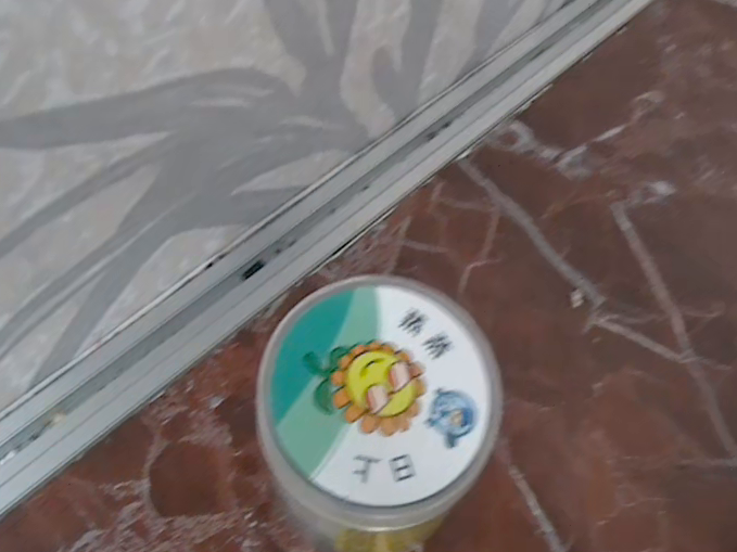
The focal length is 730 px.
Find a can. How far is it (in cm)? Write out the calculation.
Pixel: (377, 375)
Edges: (281, 502), (468, 315)
Size in pixels = √((468 - 281)² + (502 - 315)²) = 264 px
Actual size ≈ 8.8 cm
Distance from the camera = focal length · actual size / size in pixels = 730 · 8.8 / 264 = 24.3 cm
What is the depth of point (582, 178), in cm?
40.5
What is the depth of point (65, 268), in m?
0.328
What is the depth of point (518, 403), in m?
0.346
